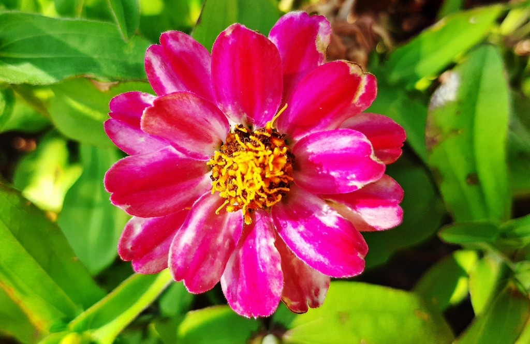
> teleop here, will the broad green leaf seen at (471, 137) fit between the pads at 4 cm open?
Yes.
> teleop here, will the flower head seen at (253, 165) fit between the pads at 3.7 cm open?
No.
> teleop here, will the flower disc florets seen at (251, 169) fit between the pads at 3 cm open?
Yes.
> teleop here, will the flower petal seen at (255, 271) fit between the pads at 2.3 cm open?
Yes.
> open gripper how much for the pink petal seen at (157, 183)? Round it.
The true width of the pink petal seen at (157, 183) is 1 cm.
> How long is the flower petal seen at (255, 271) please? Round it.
Judging from the image, the flower petal seen at (255, 271) is about 2 cm long.
